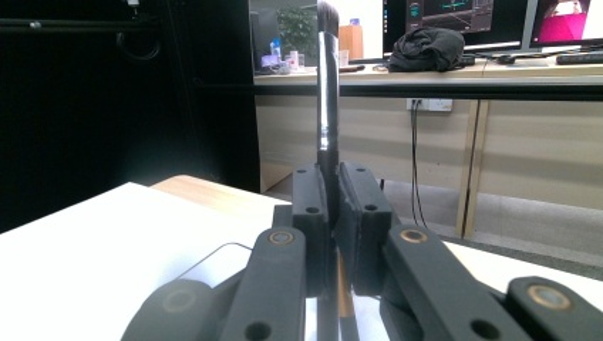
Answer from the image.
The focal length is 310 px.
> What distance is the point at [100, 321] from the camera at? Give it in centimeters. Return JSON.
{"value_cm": 26.8}
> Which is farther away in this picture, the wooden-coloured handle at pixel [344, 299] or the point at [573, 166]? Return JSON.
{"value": "point at [573, 166]"}
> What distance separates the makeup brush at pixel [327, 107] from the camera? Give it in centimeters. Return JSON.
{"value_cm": 9.3}
